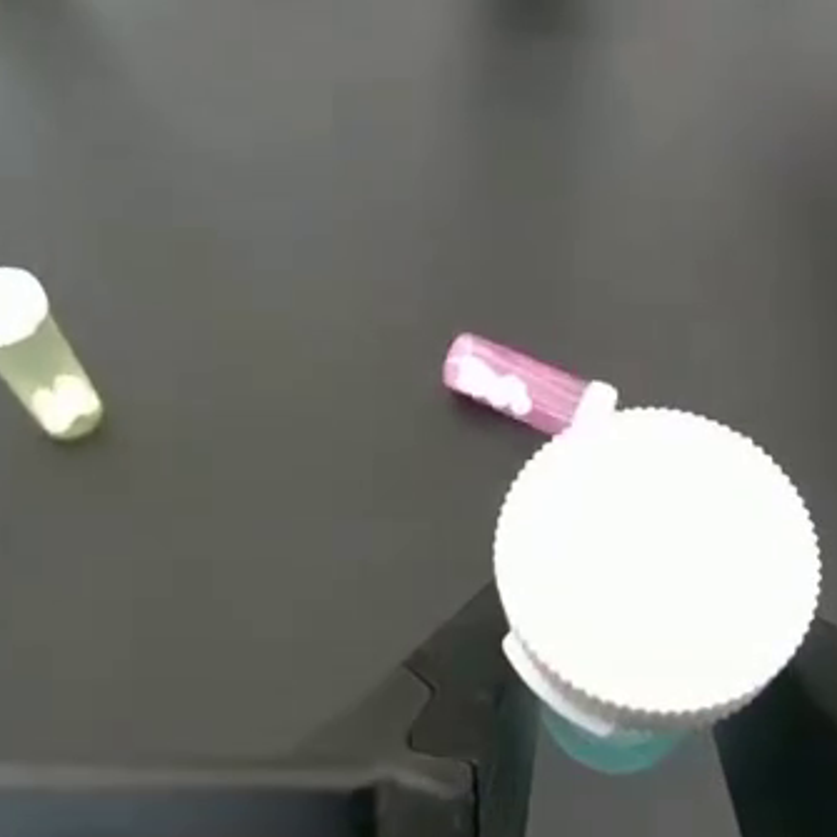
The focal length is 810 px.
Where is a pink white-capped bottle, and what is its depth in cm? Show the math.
Location: (540, 396)
Edge pixels: (517, 417), (538, 361)
Apparent size = sqrt((538 - 517)^2 + (417 - 361)^2) = 60 px
Actual size ≈ 2.2 cm
Depth = focal length * actual size / apparent size = 810 * 2.2 / 60 = 29.7 cm
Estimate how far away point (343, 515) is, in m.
0.285
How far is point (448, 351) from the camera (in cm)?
33.0
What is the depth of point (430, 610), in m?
0.268
